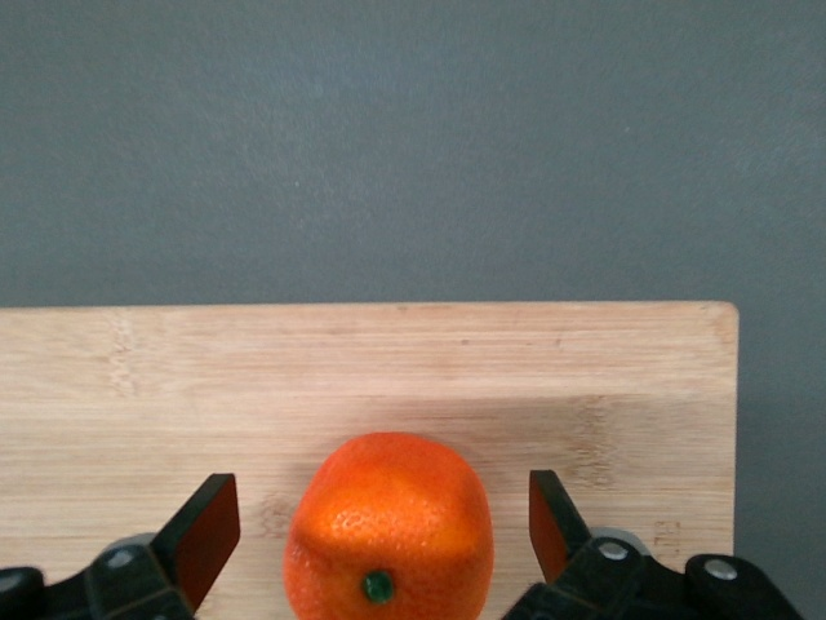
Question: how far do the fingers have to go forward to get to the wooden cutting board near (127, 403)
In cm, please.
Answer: 3.5 cm.

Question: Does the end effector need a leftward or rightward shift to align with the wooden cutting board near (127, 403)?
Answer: Left.

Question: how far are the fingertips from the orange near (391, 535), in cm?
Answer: 2.7 cm.

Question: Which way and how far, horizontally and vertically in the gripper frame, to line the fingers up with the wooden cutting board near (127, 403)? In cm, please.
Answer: Left 10.5 cm / up 2.4 cm.

